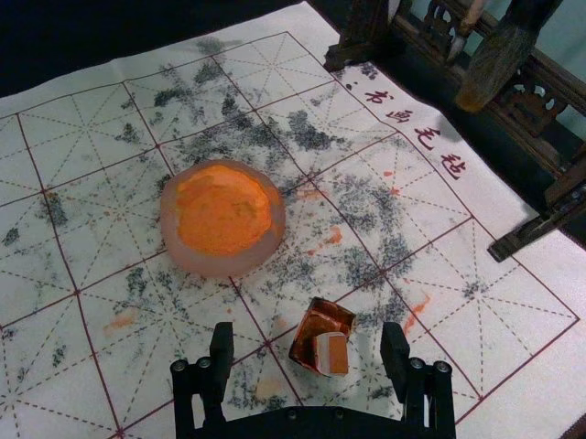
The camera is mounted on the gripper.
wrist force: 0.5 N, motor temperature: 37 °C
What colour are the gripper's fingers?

Black

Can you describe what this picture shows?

A robot gripper is over a stained white calligraphy mat with a red grid, where a round dish of orange material and a small shiny orange-brown object sit near a wooden stand with hanging brushes.

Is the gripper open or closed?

It is open

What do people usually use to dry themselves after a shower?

A towel

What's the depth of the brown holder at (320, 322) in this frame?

20.7 cm.

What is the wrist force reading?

0.5 N

